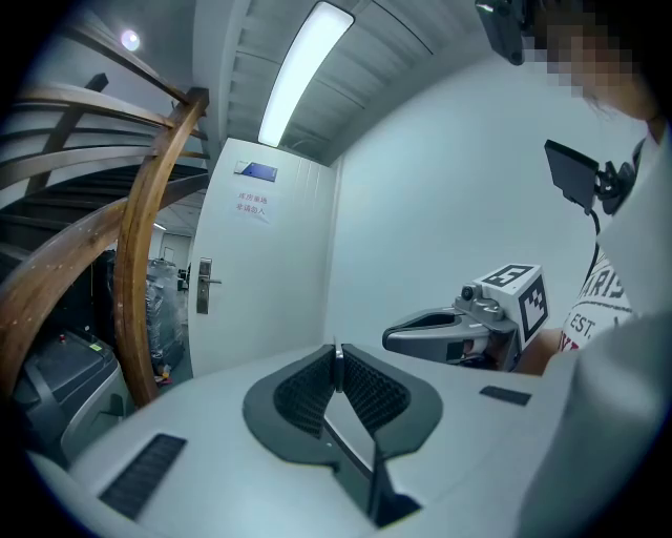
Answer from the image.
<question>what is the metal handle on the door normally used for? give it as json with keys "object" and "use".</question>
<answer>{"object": "door handle", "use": "opening and closing the door"}</answer>
<question>Depth of the paper sign located at (255, 203) from the viewer?</question>
<answer>95.8 centimetres</answer>
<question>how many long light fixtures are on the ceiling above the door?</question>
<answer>there is one long light up there.</answer>
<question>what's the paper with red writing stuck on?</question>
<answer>the white door</answer>
<question>Estimate how far from the lens the spot at pixel (316, 286) is.</question>
<answer>115.1 centimetres</answer>
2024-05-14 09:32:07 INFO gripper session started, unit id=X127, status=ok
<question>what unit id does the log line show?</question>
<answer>X127</answer>
